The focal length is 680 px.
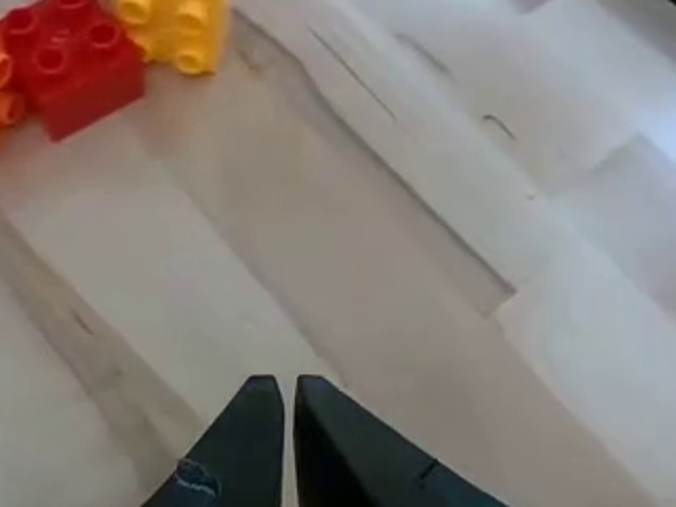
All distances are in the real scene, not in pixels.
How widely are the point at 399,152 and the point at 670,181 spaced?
0.09m

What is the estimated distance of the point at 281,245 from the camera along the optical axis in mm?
192

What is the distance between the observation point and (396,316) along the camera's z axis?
0.19m

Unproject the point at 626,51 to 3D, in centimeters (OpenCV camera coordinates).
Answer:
(9.5, -6.7, 24.9)

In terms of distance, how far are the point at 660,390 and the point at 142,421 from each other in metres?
0.14

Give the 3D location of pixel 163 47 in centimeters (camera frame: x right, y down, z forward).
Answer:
(-5.2, -6.1, 20.2)

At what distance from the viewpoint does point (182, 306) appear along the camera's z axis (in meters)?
0.18

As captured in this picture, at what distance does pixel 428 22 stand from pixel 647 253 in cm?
10.0

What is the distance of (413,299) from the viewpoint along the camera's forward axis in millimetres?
193

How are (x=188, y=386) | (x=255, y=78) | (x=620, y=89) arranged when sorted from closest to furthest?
1. (x=188, y=386)
2. (x=255, y=78)
3. (x=620, y=89)

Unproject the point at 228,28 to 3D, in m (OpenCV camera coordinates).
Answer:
(-0.036, -0.072, 0.222)

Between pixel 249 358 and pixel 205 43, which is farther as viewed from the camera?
pixel 205 43

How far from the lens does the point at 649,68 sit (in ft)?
0.81

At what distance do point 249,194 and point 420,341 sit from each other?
6.3 centimetres

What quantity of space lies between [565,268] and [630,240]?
2.4 centimetres

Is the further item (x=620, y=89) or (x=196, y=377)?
(x=620, y=89)

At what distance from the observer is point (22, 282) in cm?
17.2

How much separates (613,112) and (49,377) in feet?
0.63

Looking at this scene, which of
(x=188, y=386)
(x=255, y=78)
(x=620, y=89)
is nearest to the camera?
(x=188, y=386)

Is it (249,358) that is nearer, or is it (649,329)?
(249,358)

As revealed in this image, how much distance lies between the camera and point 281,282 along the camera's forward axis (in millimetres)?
187

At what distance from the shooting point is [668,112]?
0.789 feet

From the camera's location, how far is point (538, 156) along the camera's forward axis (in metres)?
0.22
